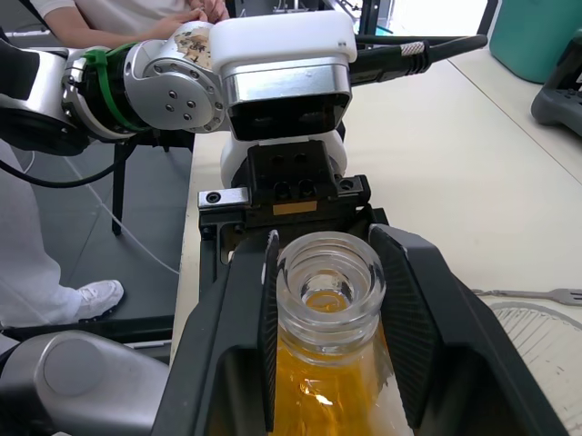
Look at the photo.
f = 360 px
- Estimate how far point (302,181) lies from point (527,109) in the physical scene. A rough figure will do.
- Roughly 46cm
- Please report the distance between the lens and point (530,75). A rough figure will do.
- Roughly 51cm
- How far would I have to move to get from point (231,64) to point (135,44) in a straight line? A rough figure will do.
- Roughly 15cm
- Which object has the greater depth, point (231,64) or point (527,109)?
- Point (527,109)
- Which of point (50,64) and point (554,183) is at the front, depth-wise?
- Point (50,64)
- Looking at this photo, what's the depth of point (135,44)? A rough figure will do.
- Roughly 22cm
